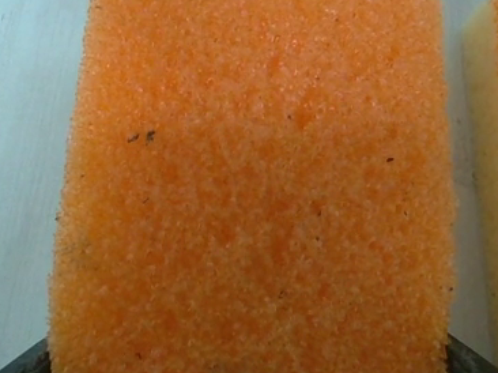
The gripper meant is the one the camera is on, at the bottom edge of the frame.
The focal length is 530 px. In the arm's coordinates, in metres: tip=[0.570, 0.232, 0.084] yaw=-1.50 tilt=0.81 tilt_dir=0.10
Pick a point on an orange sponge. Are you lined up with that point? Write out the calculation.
Orange sponge: pixel (251, 181)
Where the gripper would land if lowered vertically: (246, 362)
Error right in the image ≈ 0.002 m
Error up in the image ≈ 0.028 m
Image right, in the arm's axes = (cos(yaw), sin(yaw)) = (cos(-1.50), sin(-1.50)) = (0.071, -0.997)
Image up, in the arm's axes = (-sin(yaw), cos(yaw)) = (0.997, 0.071)
Move = error right * image right + error up * image up = 0.002 * (0.071, -0.997) + 0.028 * (0.997, 0.071) = (0.028, 0.000) m
Goal = tip + move = (0.570, 0.232) + (0.028, 0.000) = (0.598, 0.232) m
Distance to move = sqrt(0.028^2 + 0.000^2) = 0.028 m
Lined up (within 0.02 m)? 0.028 >= 0.02, so no
